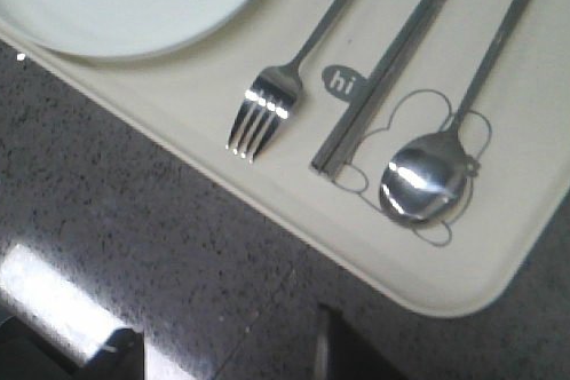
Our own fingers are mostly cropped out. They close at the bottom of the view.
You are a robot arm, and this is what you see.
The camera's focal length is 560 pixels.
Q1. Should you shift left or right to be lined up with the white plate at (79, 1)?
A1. left

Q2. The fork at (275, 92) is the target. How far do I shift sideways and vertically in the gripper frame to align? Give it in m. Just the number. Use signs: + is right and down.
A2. (+0.022, -0.028)

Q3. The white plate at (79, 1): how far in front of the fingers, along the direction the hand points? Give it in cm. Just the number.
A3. 23.7

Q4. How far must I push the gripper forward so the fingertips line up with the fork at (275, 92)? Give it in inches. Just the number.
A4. 7.3

